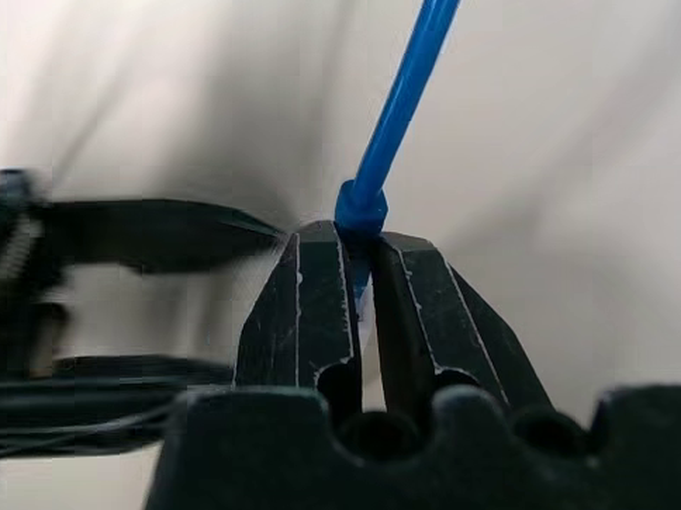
Camera-wise, the spot at pixel x=318, y=73 or the spot at pixel x=424, y=292, which is closer? Answer in JSON. Answer: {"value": "spot at pixel x=424, y=292"}
The spot at pixel x=116, y=205 is how far from the camera? I need it in cm. A rough figure will do. Answer in JSON. Answer: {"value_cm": 16}
Please tell me the depth of the spot at pixel x=186, y=68 as seen from the camera. I need it in cm. A rough figure will do. Answer in JSON. Answer: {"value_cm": 22}
What's the distance between the spot at pixel x=424, y=292 and the spot at pixel x=116, y=205? I need it in cm. A rough figure will do. Answer in JSON. Answer: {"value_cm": 11}
What's the camera's distance to the spot at pixel x=470, y=319? I need it in cm. A rough figure will do. Answer in JSON. Answer: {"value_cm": 8}
How far is the spot at pixel x=287, y=160 from me, looking through this camera? I need it in cm. A rough figure will do. Answer in JSON. Answer: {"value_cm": 18}
How far is the spot at pixel x=227, y=260 from where the picture was taken? I need it in cm. A rough figure will do. Answer in JSON. Answer: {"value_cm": 18}
